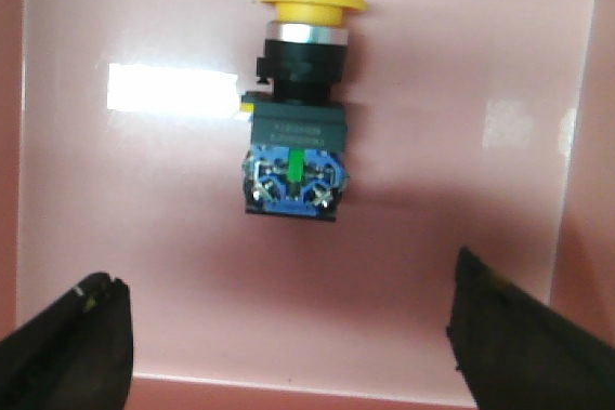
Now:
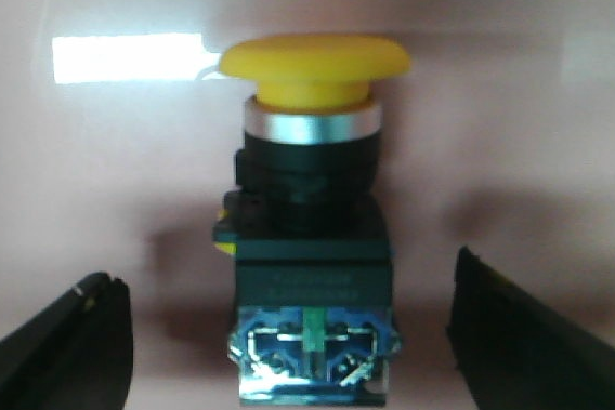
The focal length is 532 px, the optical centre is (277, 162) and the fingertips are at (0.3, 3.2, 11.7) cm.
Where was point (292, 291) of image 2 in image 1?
[285, 136]
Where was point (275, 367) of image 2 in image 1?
[269, 189]
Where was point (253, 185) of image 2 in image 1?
[268, 71]
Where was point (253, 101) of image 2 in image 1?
[273, 22]
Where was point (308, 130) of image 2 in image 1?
[303, 33]
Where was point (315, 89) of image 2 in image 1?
[310, 9]
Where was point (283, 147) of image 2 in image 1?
[287, 44]
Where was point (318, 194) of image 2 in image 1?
[306, 75]
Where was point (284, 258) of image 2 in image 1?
[282, 115]
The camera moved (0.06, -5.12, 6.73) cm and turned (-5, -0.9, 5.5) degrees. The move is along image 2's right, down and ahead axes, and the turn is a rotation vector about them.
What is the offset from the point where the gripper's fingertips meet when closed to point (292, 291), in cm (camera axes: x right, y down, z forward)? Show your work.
In image 1: (285, 136)
Lens distortion: small
Corrected for the turn = (285, 136) rotated by (5, 0.9, -5.5) degrees = (289, 88)
Disparity in y = 88 - 291 = -203 px
Pixels from centre = 88 - 162 = -74 px
Depth = (focal length · move down - pixels from centre · move ahead) / disparity = (532 · (-5.12) - (-74) · 6.73) / (-203) = (-2723.84 - (-498.02)) / (-203) = -2225.82 / (-203) = 11.0 cm
Right of the camera = (x - centre x) · depth / focal length = (292 - 277) · 11.0 / 532 = 0.3 cm
Down from the camera = (y - centre y) · depth / focal length = (291 - 162) · 11.0 / 532 = 2.7 cm
From the fingertips = (right, down, depth) - fingertips = (0.3, 2.7, 11.0) - (0.3, 3.2, 11.7) = (0.0, -0.5, -0.7) cm
Would closing now pinch that exact spot? yes
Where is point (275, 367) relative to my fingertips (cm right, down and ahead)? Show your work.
In image 1: (269, 189)
Lens distortion: small
Corrected for the turn = (269, 189) rotated by (5, 0.9, -5.5) degrees = (278, 143)
Disparity in y = 143 - 367 = -224 px
Pixels from centre = 143 - 162 = -19 px
Depth = (focal length · move down - pixels from centre · move ahead) / disparity = (532 · (-5.12) - (-19) · 6.73) / (-224) = (-2723.84 - (-127.87)) / (-224) = -2595.97 / (-224) = 11.6 cm
Right of the camera = (x - centre x) · depth / focal length = (275 - 277) · 11.6 / 532 = 0.0 cm
Down from the camera = (y - centre y) · depth / focal length = (367 - 162) · 11.6 / 532 = 4.5 cm
From the fingertips = (right, down, depth) - fingertips = (0.0, 4.5, 11.6) - (0.3, 3.2, 11.7) = (-0.3, 1.3, -0.1) cm
Would closing now pinch that exact spot? maybe
